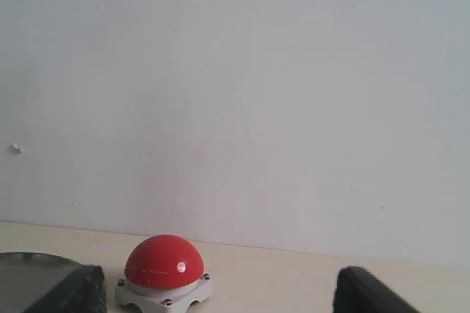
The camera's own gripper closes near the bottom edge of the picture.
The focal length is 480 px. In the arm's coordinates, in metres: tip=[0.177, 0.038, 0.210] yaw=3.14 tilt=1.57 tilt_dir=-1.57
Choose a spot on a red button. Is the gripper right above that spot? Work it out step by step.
Red button: at (166, 261)
Where the gripper would land: below the picture
Error right in the picture ≈ -0.052 m
Error up in the picture ≈ 0.359 m
Picture right, in the arm's axes = (cos(yaw), sin(yaw)) = (cos(3.14), sin(3.14)) = (-1.000, 0.002)
Picture up, in the arm's axes = (-sin(yaw), cos(yaw)) = (-0.002, -1.000)
Move = error right × picture right + error up × picture up = -0.052 × (-1.000, 0.002) + 0.359 × (-0.002, -1.000) = (0.051, -0.359) m
New position = tip + move = (0.177, 0.038) + (0.051, -0.359) = (0.228, -0.321) m
Length of the move = √(0.051² + (-0.359)²) = 0.363 m
Lined up (within 0.02 m)? 0.363 ≥ 0.02, so no
